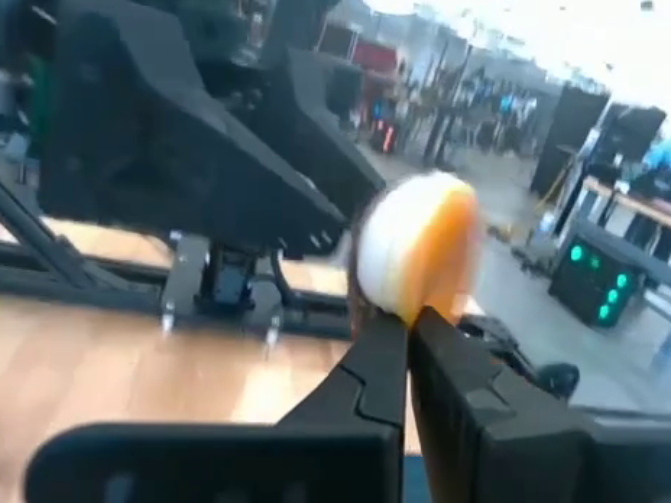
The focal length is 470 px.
> Range to the surface at (650, 385)?
(A) 257.4 centimeters
(B) 457.2 centimeters
(C) 144.9 centimeters
A
> How far does the surface at (191, 83) lie from the point of view of this shot?
(A) 13.5 centimeters
(B) 29.5 centimeters
A
> camera to the surface at (464, 403) distance pls
(A) 6.4 centimeters
(B) 11.3 centimeters
A
> Quick one: depth of the surface at (589, 18)?
(A) 736.5 centimeters
(B) 1424.8 centimeters
(C) 380.7 centimeters
C
> Tell me if the surface at (485, 376) is beyond 10 centimeters from the camera.
(A) No
(B) Yes
A
> How far away does the surface at (2, 84) sit from the point where this was shot?
(A) 12.5 centimeters
(B) 6.7 centimeters
A
> what depth is the surface at (538, 120) at
(A) 417.6 centimeters
(B) 132.2 centimeters
(C) 742.3 centimeters
(D) 234.9 centimeters
A
